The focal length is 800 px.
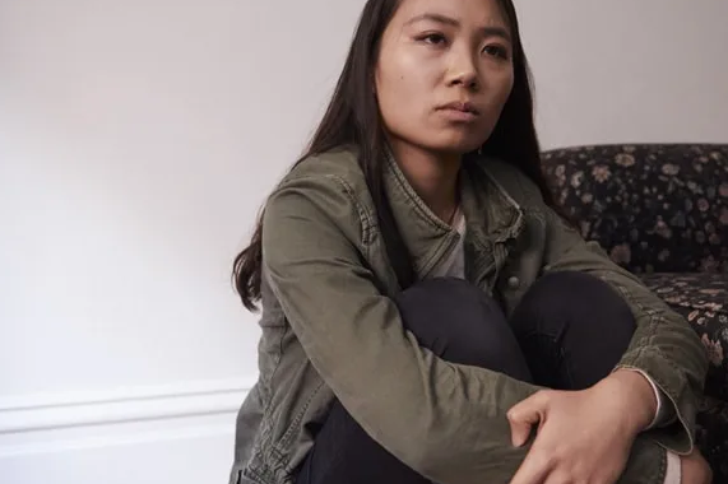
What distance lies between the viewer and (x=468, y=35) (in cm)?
80

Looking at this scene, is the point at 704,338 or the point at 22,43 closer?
the point at 704,338

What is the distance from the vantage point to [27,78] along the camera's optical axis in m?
1.32

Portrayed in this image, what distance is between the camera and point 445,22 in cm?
80

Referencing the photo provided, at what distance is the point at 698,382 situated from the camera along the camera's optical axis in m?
0.74

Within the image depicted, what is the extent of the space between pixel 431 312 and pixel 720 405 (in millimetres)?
462

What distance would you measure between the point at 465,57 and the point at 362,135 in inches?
5.3

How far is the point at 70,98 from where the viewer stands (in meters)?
1.33

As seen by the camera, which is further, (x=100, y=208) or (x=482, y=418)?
(x=100, y=208)

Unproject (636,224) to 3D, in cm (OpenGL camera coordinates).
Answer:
(46, 3, -131)

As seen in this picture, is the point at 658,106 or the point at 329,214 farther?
the point at 658,106

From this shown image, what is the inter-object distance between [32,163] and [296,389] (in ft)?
2.52

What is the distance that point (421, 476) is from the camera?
69cm

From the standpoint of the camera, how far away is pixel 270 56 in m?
1.41

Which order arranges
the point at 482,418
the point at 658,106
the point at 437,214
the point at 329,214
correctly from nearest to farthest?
the point at 482,418 → the point at 329,214 → the point at 437,214 → the point at 658,106

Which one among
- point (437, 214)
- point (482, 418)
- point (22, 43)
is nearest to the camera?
point (482, 418)

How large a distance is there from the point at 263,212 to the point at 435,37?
25 cm

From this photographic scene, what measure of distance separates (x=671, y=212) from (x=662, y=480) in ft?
2.51

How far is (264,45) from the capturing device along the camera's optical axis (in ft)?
4.60

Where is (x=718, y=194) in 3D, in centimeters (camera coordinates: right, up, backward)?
(62, 8, -136)

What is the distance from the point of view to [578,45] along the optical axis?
5.20ft

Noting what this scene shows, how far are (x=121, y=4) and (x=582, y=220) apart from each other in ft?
2.73

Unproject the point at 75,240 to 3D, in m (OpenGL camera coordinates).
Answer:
(-0.46, 0.00, -1.35)
